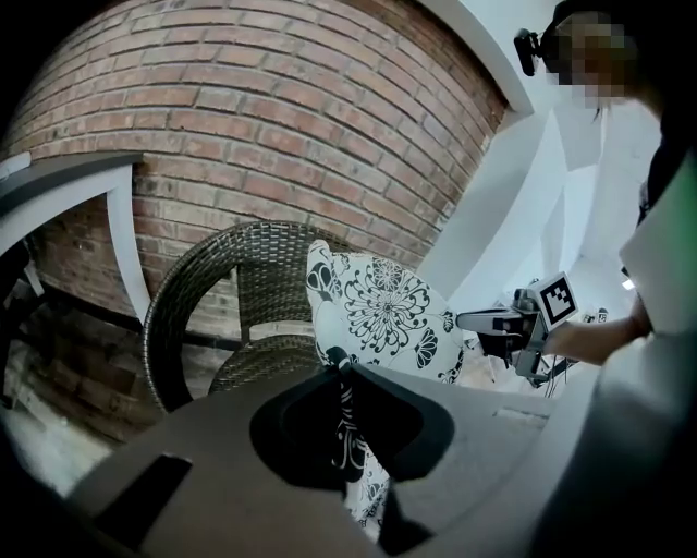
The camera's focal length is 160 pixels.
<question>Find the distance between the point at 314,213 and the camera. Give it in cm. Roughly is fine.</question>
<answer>43</answer>
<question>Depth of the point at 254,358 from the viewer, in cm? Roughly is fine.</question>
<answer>35</answer>
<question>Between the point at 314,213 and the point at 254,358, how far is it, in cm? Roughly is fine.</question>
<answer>41</answer>
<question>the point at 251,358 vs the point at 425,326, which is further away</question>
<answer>point at 251,358</answer>
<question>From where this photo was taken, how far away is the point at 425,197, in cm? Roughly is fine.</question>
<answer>48</answer>
